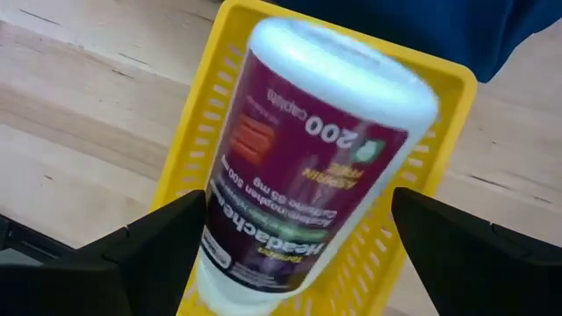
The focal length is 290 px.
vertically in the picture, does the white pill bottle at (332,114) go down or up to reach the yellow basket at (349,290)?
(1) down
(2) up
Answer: 1
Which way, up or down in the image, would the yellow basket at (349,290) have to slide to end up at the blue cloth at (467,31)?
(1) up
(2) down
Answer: 1
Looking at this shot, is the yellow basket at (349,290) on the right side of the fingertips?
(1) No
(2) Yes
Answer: 2
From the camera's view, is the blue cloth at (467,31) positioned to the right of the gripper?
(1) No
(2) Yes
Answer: 2
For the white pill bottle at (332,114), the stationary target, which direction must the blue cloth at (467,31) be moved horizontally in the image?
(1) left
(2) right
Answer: 1
